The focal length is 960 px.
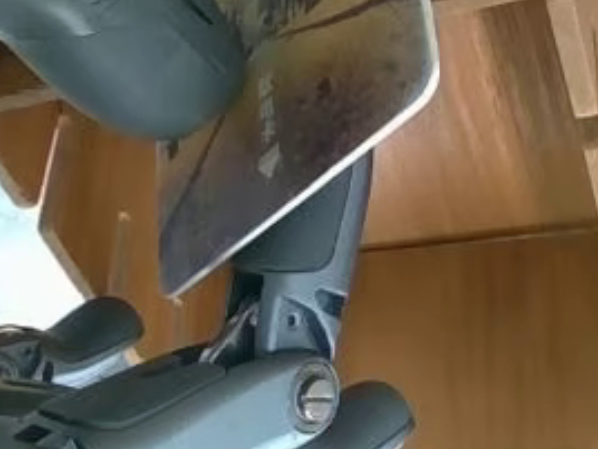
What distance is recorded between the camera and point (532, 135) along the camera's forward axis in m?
0.189

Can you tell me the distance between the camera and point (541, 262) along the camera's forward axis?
199mm

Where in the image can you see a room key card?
(295, 39)

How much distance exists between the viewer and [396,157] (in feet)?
0.652

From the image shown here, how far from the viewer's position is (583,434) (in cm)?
18.0

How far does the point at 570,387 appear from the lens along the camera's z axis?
18.5 cm
